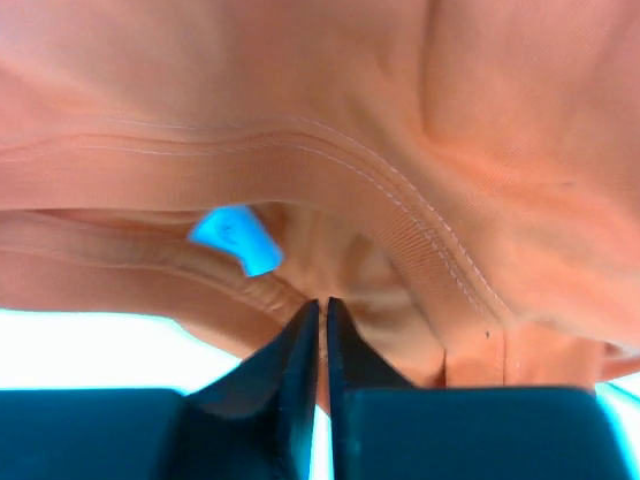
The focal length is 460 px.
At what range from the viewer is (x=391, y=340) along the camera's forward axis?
0.451ft

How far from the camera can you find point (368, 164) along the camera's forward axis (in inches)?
4.40

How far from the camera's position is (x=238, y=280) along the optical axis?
0.464 ft

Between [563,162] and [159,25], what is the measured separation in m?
0.10

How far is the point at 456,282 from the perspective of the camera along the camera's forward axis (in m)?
0.12

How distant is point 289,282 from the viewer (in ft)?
0.47

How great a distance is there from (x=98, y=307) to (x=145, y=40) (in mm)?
80

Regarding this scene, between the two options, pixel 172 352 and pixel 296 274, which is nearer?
pixel 296 274

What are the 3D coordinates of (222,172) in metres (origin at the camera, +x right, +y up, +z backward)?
(-0.024, 0.017, -0.114)

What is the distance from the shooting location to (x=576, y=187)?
0.11 meters

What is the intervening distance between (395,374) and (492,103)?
0.208 feet

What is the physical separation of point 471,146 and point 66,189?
0.10m

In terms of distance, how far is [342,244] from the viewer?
129 mm

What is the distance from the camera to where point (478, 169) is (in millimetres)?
110

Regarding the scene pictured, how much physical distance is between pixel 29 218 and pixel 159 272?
3.7 centimetres

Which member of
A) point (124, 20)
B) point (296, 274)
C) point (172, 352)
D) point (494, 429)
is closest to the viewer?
point (494, 429)

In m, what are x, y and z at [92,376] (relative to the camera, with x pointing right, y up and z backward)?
(-0.085, -0.051, -0.171)

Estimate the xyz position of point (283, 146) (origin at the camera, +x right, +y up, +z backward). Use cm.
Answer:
(-0.9, 2.2, -11.1)

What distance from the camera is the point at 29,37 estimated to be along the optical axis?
100 mm

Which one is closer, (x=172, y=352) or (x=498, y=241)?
(x=498, y=241)

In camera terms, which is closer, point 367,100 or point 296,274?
point 367,100

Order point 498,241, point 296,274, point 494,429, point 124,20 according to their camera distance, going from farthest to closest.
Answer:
point 296,274 > point 498,241 > point 124,20 > point 494,429
